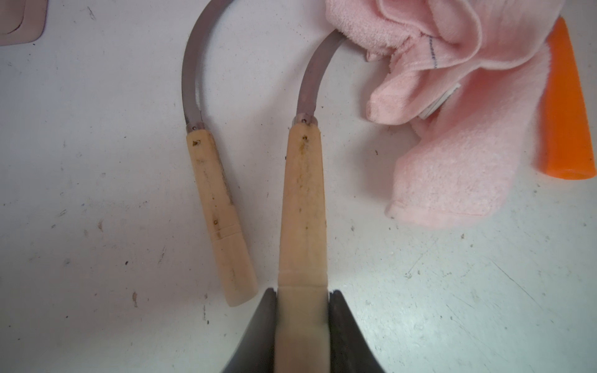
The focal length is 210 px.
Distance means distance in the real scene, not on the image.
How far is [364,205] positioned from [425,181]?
5.6 centimetres

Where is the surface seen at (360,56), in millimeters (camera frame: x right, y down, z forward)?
(57, -111, 195)

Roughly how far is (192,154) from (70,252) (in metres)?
0.13

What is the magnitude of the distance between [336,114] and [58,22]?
11.25 inches

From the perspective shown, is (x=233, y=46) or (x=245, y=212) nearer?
(x=245, y=212)

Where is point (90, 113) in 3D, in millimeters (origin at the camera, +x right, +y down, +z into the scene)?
(-190, -59, 189)

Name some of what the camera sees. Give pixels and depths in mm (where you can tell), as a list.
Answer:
- small sickle (302, 200)
- pink rag (452, 145): 126 mm

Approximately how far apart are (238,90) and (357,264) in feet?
0.58

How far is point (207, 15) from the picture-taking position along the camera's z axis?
0.20m

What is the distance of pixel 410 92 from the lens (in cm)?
16.8

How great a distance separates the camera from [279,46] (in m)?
0.20

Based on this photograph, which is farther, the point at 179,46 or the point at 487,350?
the point at 179,46

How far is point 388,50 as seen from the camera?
180 mm

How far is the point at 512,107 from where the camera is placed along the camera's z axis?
0.12 meters

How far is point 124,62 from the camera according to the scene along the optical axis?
0.648 feet

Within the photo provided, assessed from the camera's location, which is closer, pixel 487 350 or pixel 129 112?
pixel 487 350

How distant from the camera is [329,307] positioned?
0.274ft

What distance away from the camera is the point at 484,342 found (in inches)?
6.32
